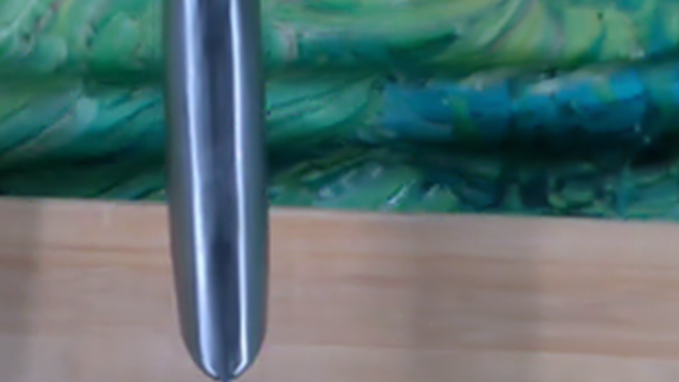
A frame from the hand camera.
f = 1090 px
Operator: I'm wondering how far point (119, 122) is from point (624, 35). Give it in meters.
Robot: 0.163 metres
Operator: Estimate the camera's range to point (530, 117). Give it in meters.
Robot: 0.332 metres
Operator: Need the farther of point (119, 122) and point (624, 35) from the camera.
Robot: point (624, 35)
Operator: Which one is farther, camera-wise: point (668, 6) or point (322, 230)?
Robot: point (668, 6)
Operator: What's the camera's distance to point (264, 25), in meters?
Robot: 0.343 metres
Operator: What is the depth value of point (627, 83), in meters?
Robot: 0.337 metres
